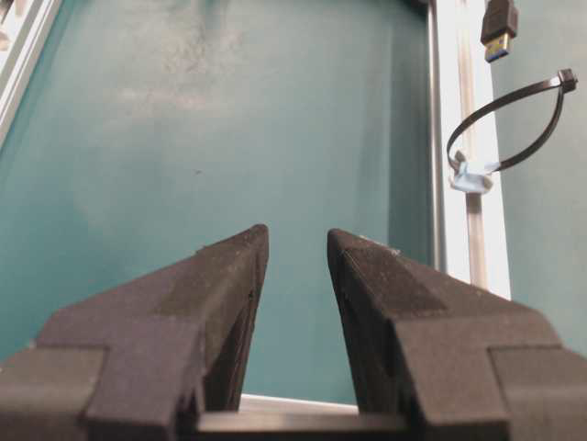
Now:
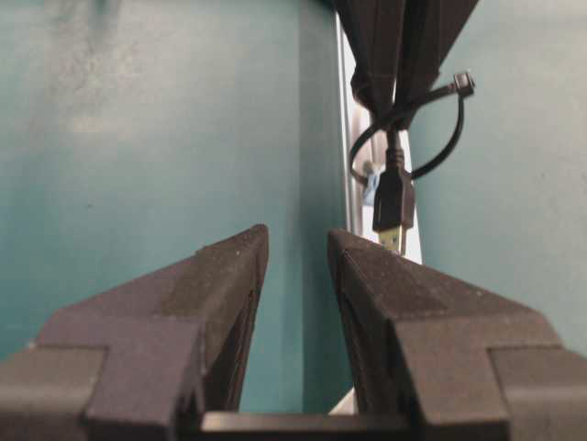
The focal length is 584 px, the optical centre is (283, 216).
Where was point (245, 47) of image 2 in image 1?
[341, 44]
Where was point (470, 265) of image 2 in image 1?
[543, 255]
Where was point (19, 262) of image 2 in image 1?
[134, 216]
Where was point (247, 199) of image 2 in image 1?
[339, 179]
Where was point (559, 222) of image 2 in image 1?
out of view
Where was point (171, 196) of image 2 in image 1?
[270, 170]
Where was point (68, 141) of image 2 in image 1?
[179, 115]
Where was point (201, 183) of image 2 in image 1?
[298, 161]
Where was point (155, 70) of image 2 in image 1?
[259, 58]
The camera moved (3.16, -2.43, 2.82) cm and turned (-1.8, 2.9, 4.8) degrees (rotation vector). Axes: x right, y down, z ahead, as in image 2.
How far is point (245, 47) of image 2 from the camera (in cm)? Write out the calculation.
In image 1: (341, 44)
Lens distortion: small
Corrected for the turn = (341, 44) rotated by (1.8, -2.9, -4.8) degrees = (296, 21)
Shift in x = 296 - 245 = 51 px
Pixels from centre = 296 - 283 = 13 px
Depth = (focal length * move right - pixels from centre * move ahead) / shift = (584 * 3.16 - 13 * 2.82) / 51 = (1845.44 - 36.66) / 51 = 1808.78 / 51 = 35.5 cm
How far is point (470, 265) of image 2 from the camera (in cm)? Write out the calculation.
In image 1: (543, 255)
Lens distortion: small
Corrected for the turn = (543, 255) rotated by (1.8, -2.9, -4.8) degrees = (510, 216)
Shift in y = 216 - 265 = -49 px
Pixels from centre = 216 - 216 = 0 px
Depth = (focal length * move down - pixels from centre * move ahead) / shift = (584 * (-2.43) - 0 * 2.82) / (-49) = (-1419.12 - 0) / (-49) = -1419.12 / (-49) = 29.0 cm
